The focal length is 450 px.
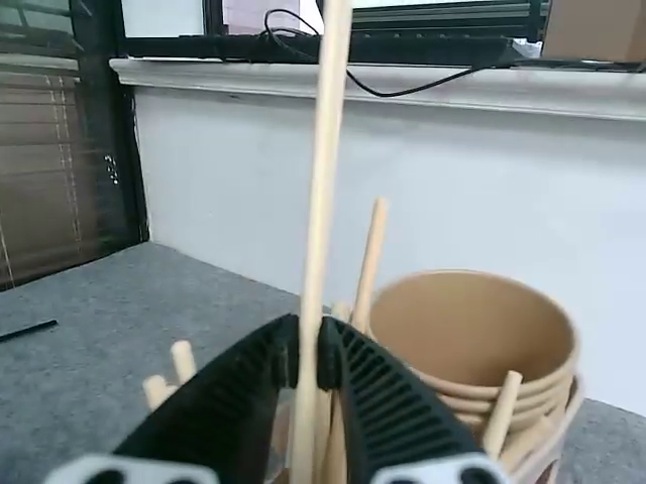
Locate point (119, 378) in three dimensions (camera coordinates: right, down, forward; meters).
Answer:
(-0.190, 0.120, 0.402)

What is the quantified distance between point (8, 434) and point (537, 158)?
0.452m

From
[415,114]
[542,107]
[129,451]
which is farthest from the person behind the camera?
[415,114]

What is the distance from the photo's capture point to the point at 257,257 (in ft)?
1.882

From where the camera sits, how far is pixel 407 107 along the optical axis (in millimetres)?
402

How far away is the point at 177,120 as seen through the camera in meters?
0.586

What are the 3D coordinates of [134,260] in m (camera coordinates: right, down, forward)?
(-0.274, 0.025, 0.624)

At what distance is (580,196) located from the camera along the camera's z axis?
34.5 centimetres

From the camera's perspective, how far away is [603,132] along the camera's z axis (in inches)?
12.76

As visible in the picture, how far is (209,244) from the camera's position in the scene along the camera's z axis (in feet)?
2.041

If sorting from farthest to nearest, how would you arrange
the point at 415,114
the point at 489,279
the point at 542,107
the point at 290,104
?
1. the point at 290,104
2. the point at 415,114
3. the point at 542,107
4. the point at 489,279

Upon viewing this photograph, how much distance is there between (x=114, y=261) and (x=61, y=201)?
10.2 cm

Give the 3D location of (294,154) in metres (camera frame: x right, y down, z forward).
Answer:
(-0.044, -0.095, 0.492)

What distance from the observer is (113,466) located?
7.0 centimetres

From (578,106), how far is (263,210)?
346 mm

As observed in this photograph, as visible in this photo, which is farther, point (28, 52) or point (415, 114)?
point (28, 52)

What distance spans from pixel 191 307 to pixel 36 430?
0.640ft

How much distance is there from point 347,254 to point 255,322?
123 mm

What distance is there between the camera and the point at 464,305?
0.187 meters

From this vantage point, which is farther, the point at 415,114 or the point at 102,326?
the point at 102,326

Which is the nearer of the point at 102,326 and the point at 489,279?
the point at 489,279

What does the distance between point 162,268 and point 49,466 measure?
0.317m

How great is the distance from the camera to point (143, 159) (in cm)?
65.2
